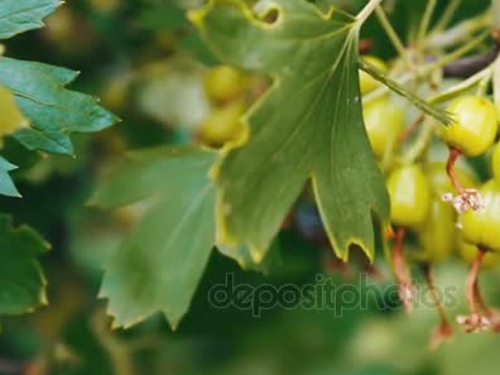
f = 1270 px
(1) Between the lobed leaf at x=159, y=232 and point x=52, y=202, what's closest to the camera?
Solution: The lobed leaf at x=159, y=232.
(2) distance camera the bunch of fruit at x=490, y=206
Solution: 7.4 in.
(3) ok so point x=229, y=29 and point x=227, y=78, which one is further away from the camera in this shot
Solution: Point x=227, y=78.
